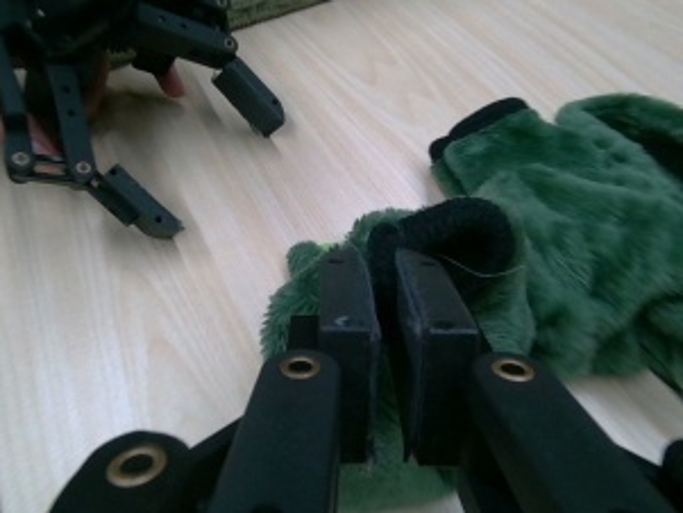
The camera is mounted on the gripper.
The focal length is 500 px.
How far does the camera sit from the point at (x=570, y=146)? The depth is 21.4 cm.
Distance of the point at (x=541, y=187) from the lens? About 19.3 cm.
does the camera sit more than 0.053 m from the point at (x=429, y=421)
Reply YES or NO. YES
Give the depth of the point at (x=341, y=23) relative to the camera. Approximately 33.3 cm.
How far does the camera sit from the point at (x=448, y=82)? Approximately 29.4 cm.
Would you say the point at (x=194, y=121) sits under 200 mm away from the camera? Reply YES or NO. NO
